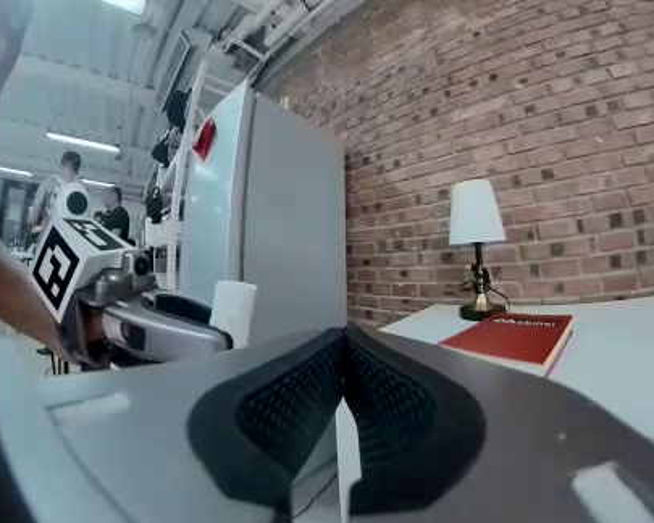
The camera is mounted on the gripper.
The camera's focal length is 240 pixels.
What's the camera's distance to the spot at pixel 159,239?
61.7 in

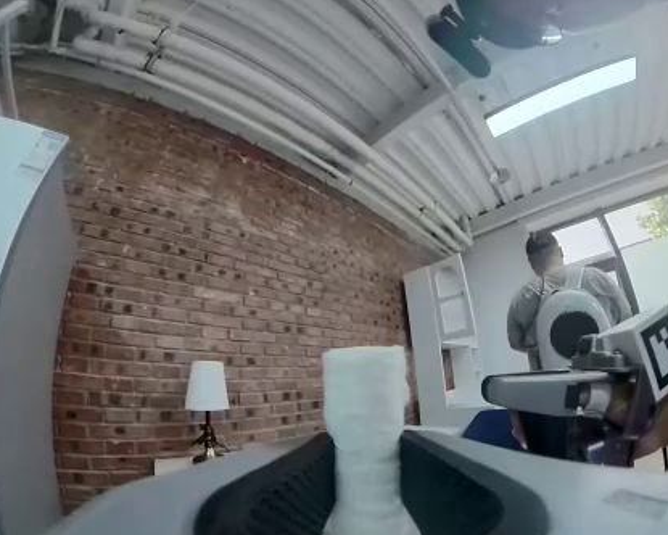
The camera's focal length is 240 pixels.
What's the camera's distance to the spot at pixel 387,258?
83.8 in

